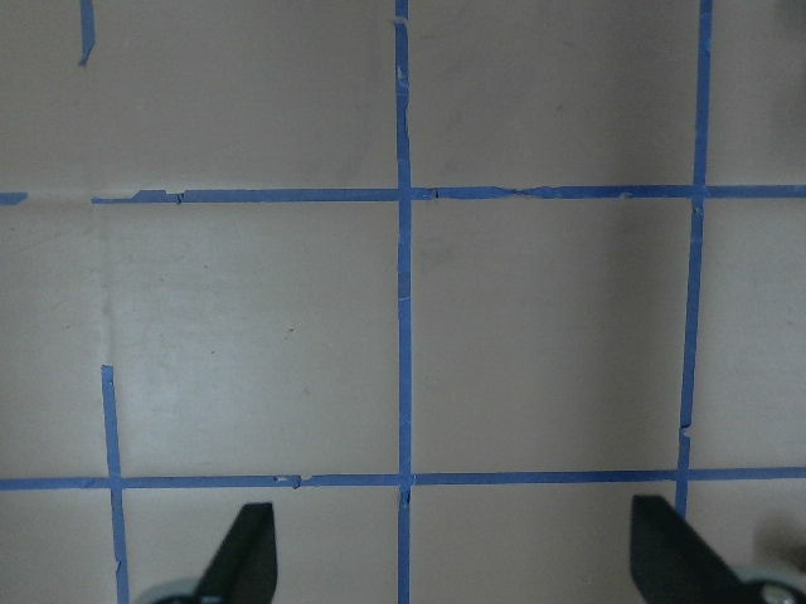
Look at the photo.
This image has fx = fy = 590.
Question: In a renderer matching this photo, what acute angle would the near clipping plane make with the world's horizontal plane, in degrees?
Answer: 7

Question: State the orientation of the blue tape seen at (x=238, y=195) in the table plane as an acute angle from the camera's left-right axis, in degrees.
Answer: 1

